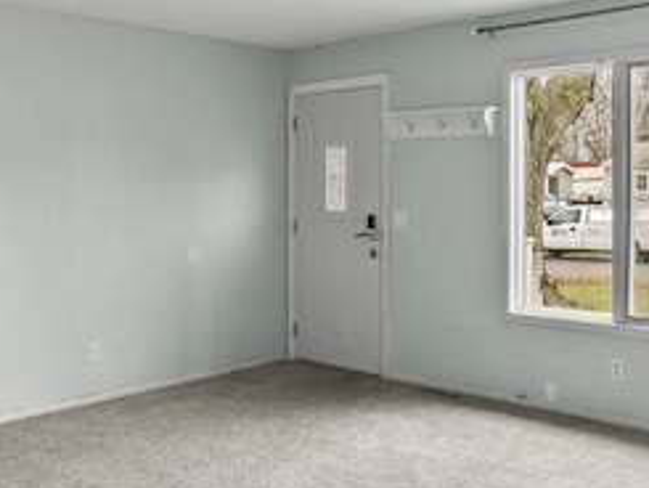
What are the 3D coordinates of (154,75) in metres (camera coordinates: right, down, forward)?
(-1.09, -1.09, 6.06)

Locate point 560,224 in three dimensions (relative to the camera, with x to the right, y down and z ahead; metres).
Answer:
(1.44, -0.12, 5.26)

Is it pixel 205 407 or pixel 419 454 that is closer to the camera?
pixel 419 454

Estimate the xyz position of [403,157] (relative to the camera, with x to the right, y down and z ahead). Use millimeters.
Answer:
(557, -579, 6049)

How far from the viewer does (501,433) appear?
4.71 metres

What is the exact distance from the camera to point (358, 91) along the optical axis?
636cm

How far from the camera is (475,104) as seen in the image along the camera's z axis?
18.2 feet

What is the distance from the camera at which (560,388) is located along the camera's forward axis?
512 centimetres

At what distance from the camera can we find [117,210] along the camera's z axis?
588cm

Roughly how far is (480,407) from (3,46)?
3.48m

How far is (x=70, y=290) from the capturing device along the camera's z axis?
566cm

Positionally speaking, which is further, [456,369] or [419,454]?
[456,369]

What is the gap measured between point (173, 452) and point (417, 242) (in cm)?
225

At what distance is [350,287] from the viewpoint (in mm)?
6428

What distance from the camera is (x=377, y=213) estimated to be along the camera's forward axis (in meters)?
6.22

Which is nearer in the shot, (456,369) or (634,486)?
(634,486)

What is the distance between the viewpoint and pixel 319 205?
6664 mm

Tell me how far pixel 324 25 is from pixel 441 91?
866 mm

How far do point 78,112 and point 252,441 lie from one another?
7.74 ft

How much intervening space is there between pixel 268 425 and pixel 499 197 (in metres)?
1.97

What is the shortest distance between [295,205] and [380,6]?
6.54ft

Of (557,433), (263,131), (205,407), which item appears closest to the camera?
(557,433)

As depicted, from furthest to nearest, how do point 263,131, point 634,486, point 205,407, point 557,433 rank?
point 263,131, point 205,407, point 557,433, point 634,486
